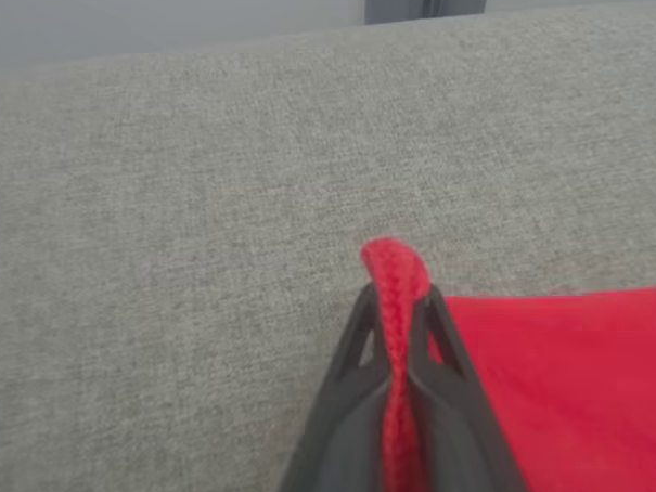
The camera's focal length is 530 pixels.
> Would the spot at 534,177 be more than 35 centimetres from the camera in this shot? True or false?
false
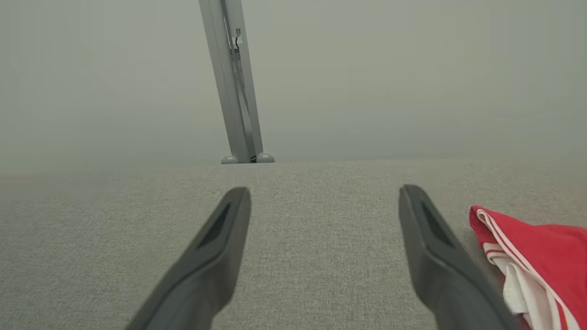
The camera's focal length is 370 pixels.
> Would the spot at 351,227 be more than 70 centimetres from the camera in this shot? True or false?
false
